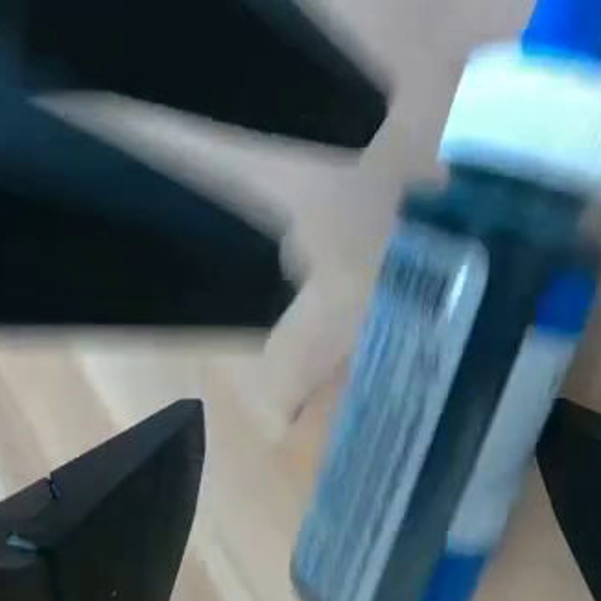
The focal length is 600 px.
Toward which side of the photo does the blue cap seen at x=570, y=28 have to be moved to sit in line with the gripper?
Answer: left
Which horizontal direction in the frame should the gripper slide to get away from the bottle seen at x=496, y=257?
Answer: left
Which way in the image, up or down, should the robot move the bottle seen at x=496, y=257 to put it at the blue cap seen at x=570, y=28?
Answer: up
